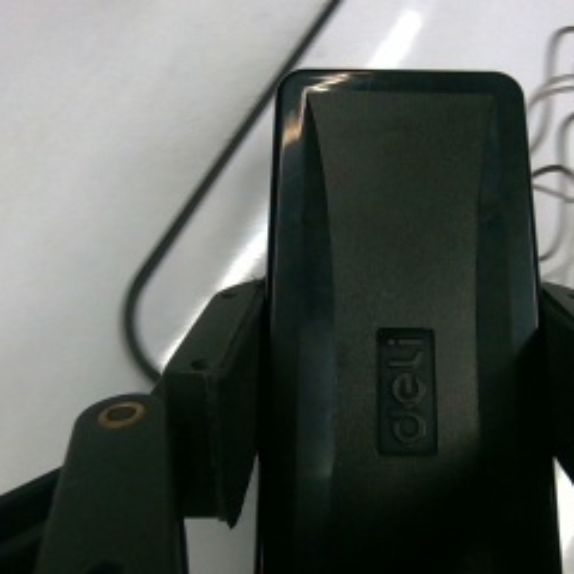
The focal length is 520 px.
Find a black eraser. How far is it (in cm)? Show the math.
Location: (402, 333)
Edges: (269, 320), (534, 320)
Span in the image = 534 - 269 = 265 px
Actual span ~ 4.1 cm
Depth = focal length * actual span / span in the image = 520 * 4.1 / 265 = 8.0 cm
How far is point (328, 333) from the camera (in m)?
0.08
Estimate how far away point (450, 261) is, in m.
0.08
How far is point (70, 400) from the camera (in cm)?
12.1
